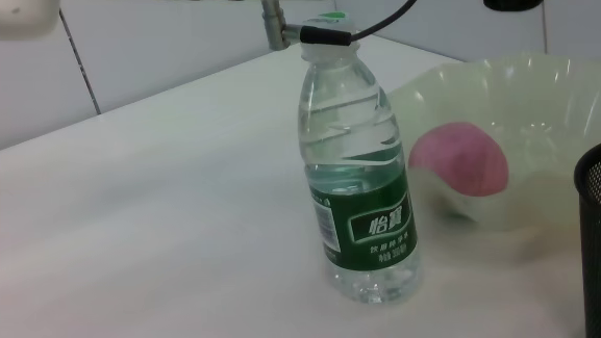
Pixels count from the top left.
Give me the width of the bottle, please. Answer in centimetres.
~5.7 centimeters
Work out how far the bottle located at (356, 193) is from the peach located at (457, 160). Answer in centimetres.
~10.3 centimeters
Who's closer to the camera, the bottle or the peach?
the bottle
